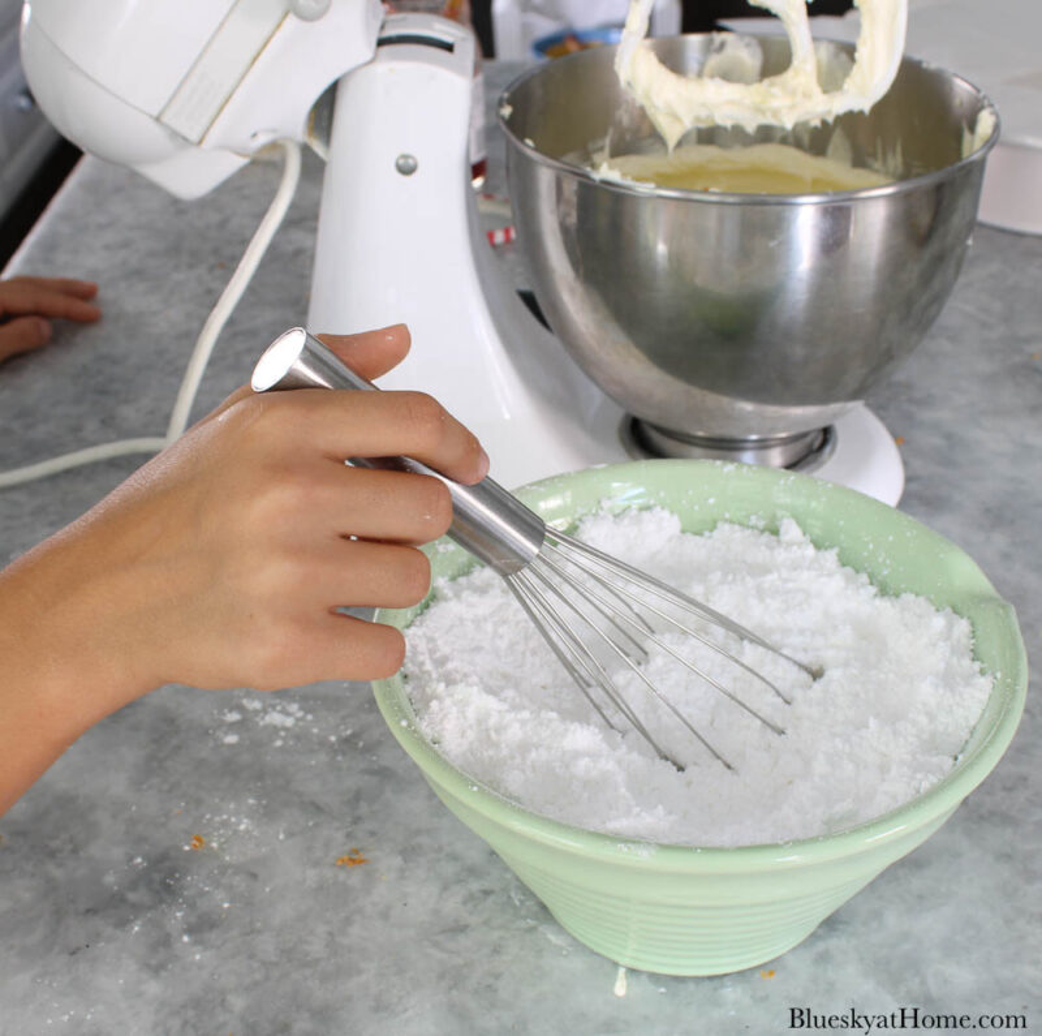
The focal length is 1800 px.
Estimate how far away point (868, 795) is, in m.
0.61
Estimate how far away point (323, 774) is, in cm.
74.4
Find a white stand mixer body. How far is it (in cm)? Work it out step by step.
Pixel: (464, 286)
Edges: (334, 134), (896, 499)
Apparent size = √((896 − 334)² + (499 − 134)²) = 670 px
Physical size ≈ 31.9 cm
Depth = focal length × physical size / apparent size = 1800 × 31.9 / 670 = 85.7 cm
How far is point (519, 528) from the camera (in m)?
0.63
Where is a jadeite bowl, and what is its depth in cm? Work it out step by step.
Pixel: (760, 877)
Edges: (567, 929), (916, 523)
Apparent size = √((916 − 567)² + (929 − 523)²) = 535 px
Physical size ≈ 18.3 cm
Depth = focal length × physical size / apparent size = 1800 × 18.3 / 535 = 61.6 cm
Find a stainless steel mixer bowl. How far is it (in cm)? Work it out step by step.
Pixel: (739, 258)
Edges: (520, 239), (961, 258)
Apparent size = √((961 − 520)² + (258 − 239)²) = 441 px
Physical size ≈ 19.4 cm
Depth = focal length × physical size / apparent size = 1800 × 19.4 / 441 = 79.2 cm
